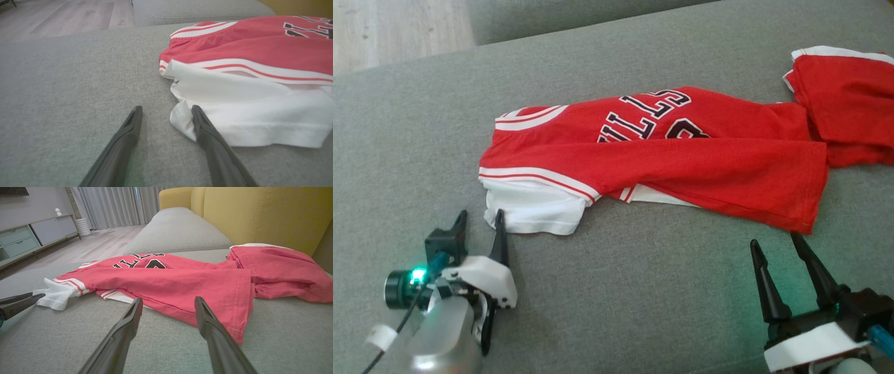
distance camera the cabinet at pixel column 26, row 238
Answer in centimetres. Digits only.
166

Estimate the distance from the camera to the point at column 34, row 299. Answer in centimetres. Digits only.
24

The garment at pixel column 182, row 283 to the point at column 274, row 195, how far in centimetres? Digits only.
51

